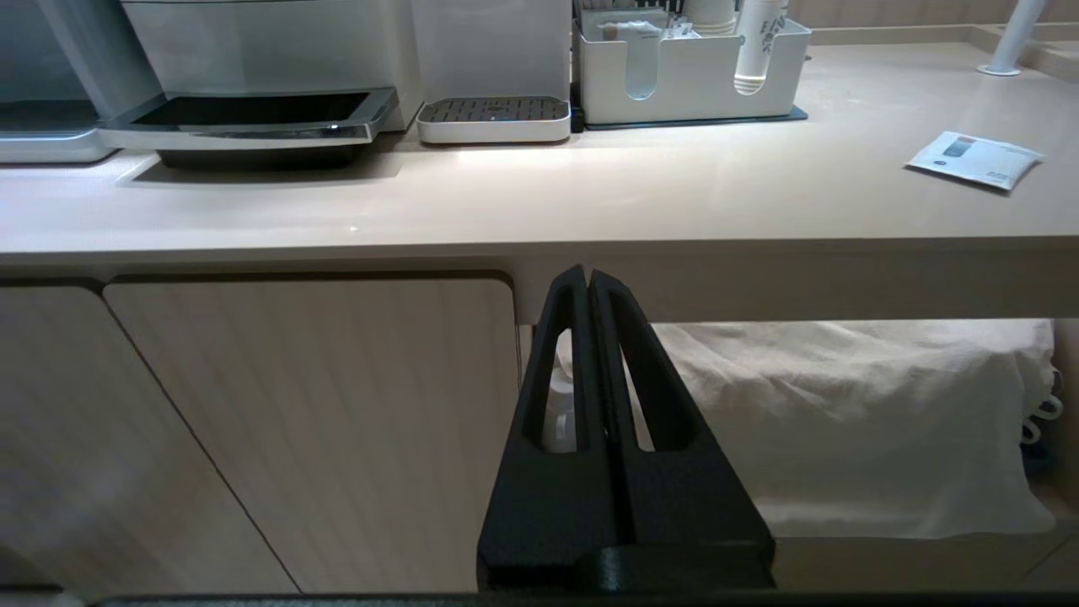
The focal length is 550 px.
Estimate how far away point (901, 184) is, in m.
0.564
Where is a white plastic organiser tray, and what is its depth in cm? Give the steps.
Position in the image: (687, 77)
Edge pixels: (692, 38), (696, 119)
Span in pixels = sqrt((696 - 692)**2 + (119 - 38)**2) = 81 px
Real span ~ 9.6 cm
Distance from the camera = focal length * real span / span in pixels = 550 * 9.6 / 81 = 65.2 cm
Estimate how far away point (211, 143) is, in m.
0.579
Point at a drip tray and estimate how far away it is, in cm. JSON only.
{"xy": [495, 120], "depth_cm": 66.2}
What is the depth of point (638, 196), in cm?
55.8
